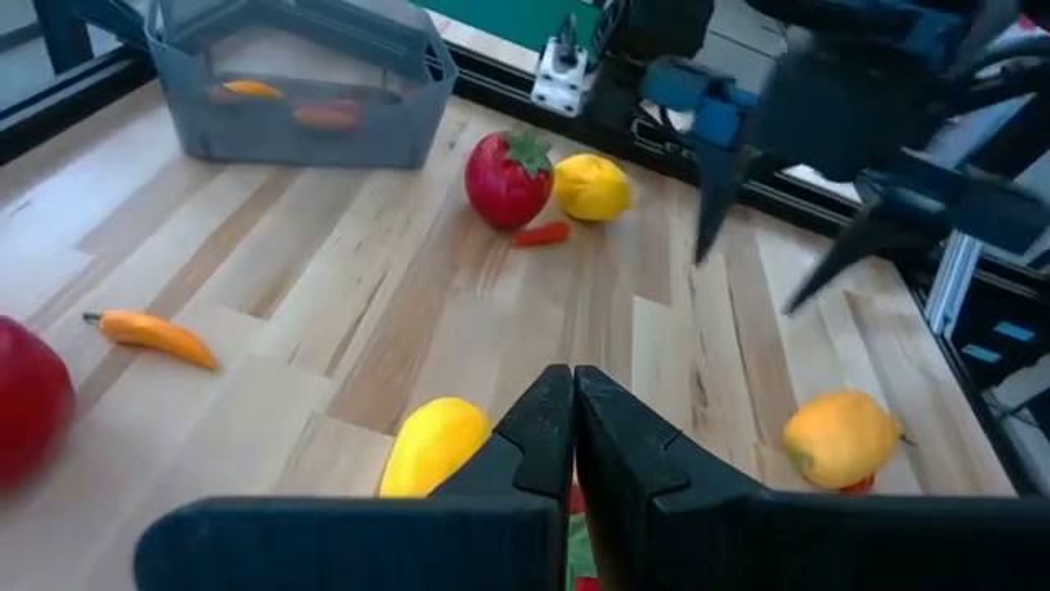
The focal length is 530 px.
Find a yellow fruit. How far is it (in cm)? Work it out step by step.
Pixel: (840, 432)
Opposite edges: (801, 473), (878, 404)
Size in the image = √((878 − 801)² + (473 − 404)²) = 103 px
Physical size ≈ 6.4 cm
Distance from the camera = focal length × physical size ÷ size in the image = 530 × 6.4 ÷ 103 = 32.9 cm
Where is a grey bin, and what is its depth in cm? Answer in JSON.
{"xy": [345, 51], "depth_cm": 51.1}
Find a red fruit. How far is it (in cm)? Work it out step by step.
Pixel: (509, 164)
Opposite edges: (508, 132), (508, 229)
Size in the image = 229 − 132 = 97 px
Physical size ≈ 7.0 cm
Distance from the camera = focal length × physical size ÷ size in the image = 530 × 7.0 ÷ 97 = 38.2 cm
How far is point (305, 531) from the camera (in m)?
0.035
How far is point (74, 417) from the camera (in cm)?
23.6
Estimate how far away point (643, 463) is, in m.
0.065
